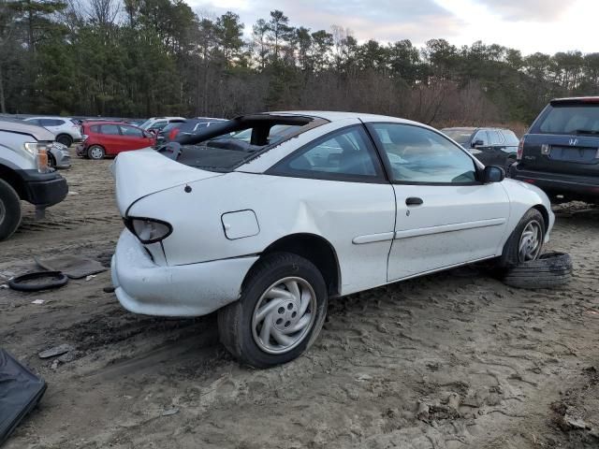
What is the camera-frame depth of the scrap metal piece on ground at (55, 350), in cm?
341.6
